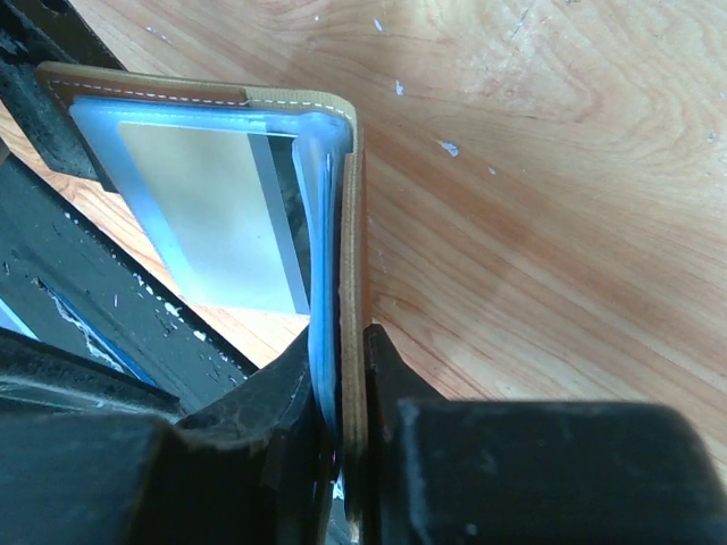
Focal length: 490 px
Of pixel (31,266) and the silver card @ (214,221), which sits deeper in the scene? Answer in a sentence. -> It would be pixel (31,266).
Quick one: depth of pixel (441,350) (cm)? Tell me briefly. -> Close to 18 cm.
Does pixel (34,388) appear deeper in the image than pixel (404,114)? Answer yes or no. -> no
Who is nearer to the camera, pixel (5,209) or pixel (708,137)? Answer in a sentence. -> It's pixel (708,137).
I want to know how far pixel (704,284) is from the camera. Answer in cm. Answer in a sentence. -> It's 13 cm away.
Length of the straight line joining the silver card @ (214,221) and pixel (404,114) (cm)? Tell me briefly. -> Around 7 cm, point to point.
